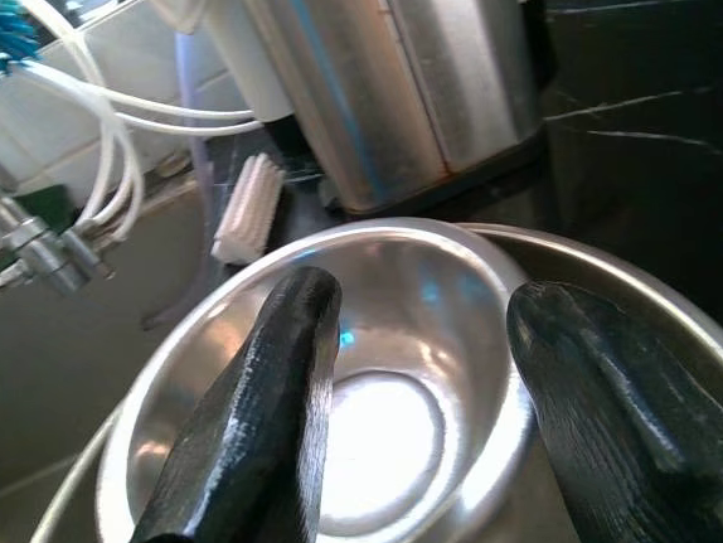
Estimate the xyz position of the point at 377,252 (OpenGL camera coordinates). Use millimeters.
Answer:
(5, 6, -162)

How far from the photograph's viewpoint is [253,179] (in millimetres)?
293

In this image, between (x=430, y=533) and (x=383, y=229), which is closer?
(x=430, y=533)

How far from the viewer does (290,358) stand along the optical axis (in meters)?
0.067

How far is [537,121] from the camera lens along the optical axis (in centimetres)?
24.2

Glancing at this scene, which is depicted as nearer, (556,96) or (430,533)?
(430,533)

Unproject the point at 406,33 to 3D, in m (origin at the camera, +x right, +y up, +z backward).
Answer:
(0.018, 0.095, -0.200)

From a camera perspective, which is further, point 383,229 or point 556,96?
point 556,96

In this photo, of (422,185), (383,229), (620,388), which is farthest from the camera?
(422,185)

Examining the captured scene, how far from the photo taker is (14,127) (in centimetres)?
40.5

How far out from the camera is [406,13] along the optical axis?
0.195 metres

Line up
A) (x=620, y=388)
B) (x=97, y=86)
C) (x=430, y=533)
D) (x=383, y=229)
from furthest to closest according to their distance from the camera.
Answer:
(x=97, y=86)
(x=383, y=229)
(x=430, y=533)
(x=620, y=388)

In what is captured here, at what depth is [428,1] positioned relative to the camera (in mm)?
195

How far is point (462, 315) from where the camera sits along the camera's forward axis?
0.148 metres

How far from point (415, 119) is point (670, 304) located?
0.439 feet

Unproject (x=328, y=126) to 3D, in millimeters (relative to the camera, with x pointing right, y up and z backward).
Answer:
(-15, 65, -224)

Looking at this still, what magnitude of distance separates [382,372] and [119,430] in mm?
83

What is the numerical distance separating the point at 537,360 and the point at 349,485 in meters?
0.091

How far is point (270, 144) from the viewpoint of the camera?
356mm

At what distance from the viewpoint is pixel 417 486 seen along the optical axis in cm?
14.6

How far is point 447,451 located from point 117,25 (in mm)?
385

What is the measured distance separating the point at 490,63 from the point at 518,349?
0.557 ft

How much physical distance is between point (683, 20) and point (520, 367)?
0.267 metres
